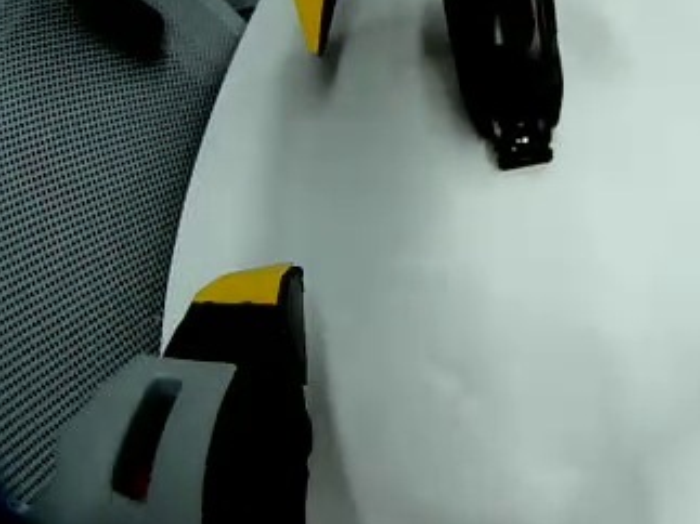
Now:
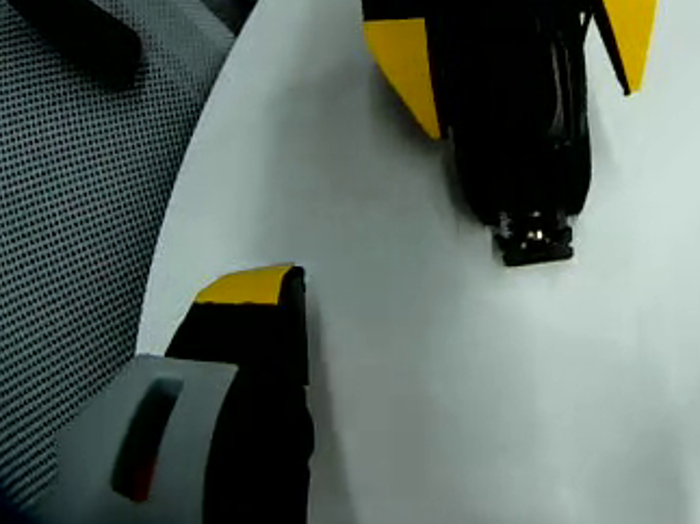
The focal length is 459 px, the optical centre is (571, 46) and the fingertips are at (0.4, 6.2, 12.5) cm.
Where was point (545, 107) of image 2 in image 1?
[525, 32]
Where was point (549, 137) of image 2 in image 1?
[533, 60]
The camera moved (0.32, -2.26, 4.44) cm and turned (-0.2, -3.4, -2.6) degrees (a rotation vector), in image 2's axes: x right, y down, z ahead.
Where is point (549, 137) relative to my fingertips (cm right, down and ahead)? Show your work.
Same point in image 1: (533, 60)
Lens distortion: small
Corrected for the turn = (533, 60) rotated by (0.2, 3.4, 2.6) degrees = (560, 57)
Shift in y = 57 − 137 = -80 px
Pixels from centre = 57 − 46 = 11 px
Depth = (focal length × move down − pixels from centre × move ahead) ÷ shift = (459 × (-2.26) − 11 × 4.44) ÷ (-80) = (-1037.34 − 48.84) ÷ (-80) = -1086.18 ÷ (-80) = 13.6 cm
Right of the camera = (x − centre x) × depth ÷ focal length = (549 − 571) × 13.6 ÷ 459 = -0.7 cm
Down from the camera = (y − centre y) × depth ÷ focal length = (137 − 46) × 13.6 ÷ 459 = 2.7 cm
From the fingertips = (right, down, depth) − fingertips = (-0.7, 2.7, 13.6) − (0.4, 6.2, 12.5) = (-1.1, -3.5, 1.1) cm
Between the fingers? no
